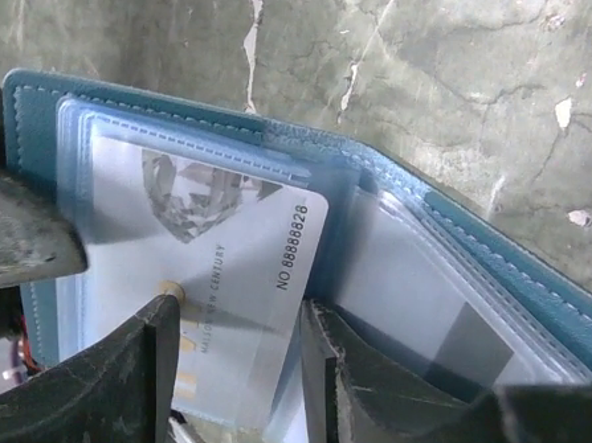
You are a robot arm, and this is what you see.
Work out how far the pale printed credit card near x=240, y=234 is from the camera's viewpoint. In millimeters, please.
About 134 millimeters from the camera.

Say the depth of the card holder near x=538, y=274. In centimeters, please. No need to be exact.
Estimated at 11 centimeters.

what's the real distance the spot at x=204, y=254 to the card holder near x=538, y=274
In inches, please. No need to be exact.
~3 inches

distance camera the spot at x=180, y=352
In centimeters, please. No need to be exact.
Estimated at 16 centimeters.

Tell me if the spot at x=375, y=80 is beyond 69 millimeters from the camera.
Yes.

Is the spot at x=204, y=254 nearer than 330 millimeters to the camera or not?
Yes.

